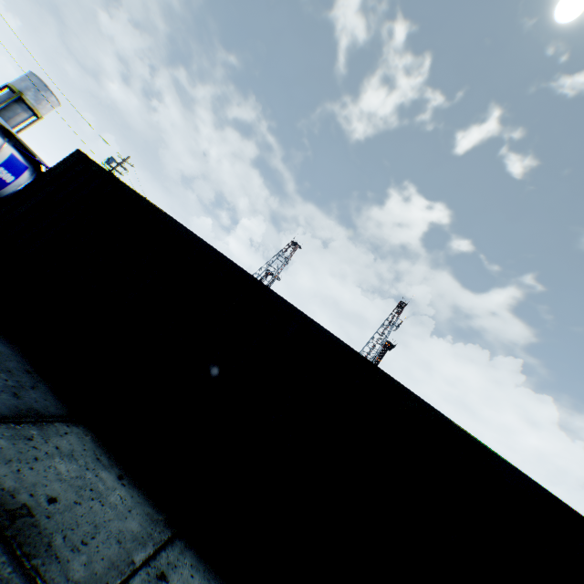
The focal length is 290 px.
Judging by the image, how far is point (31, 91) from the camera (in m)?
36.2

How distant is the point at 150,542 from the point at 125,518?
337mm

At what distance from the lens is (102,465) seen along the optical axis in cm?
337

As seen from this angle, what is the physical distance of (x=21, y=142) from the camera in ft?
38.3

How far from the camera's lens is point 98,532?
254cm

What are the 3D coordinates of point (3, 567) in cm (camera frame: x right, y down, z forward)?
(-180, 171, 182)

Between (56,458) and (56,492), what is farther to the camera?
(56,458)

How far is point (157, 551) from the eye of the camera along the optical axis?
112 inches

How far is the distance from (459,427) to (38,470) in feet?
15.1

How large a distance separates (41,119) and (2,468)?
53.2 m

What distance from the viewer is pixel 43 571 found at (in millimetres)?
1963

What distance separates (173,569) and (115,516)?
0.76 meters

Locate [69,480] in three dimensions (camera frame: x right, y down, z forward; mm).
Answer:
(-2146, 1820, 2820)

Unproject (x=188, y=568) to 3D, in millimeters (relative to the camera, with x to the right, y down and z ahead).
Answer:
(-1052, 2803, 2965)

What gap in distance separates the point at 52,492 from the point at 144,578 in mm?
1087

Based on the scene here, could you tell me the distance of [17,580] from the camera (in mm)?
1813

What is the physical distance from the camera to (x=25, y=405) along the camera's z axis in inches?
129

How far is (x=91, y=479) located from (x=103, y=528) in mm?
609

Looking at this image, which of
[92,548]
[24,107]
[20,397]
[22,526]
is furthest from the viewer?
[24,107]

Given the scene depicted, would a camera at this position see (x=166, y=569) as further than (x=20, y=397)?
No

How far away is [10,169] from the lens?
11242 millimetres

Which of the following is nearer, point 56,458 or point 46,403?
point 56,458

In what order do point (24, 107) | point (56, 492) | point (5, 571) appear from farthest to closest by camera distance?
1. point (24, 107)
2. point (56, 492)
3. point (5, 571)
